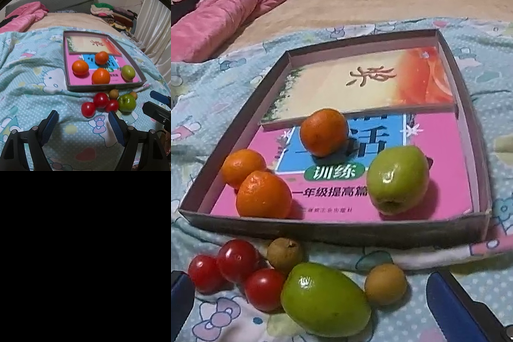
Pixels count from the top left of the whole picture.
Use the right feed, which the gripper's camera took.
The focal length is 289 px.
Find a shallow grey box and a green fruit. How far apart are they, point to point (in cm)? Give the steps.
Shallow grey box: pixel (479, 144), depth ≈ 16.5 cm
Green fruit: pixel (398, 179), depth ≈ 16.4 cm
Difference in the image plane ≈ 6.5 cm
Depth difference = 16.5 − 16.4 = 0.1 cm
Straight-line distance = √(difference in the image plane² + depth difference²) = √(6.5² + 0.1²) = 6.5 cm
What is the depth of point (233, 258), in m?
0.184
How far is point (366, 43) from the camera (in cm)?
35.1
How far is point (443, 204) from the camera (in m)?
0.177
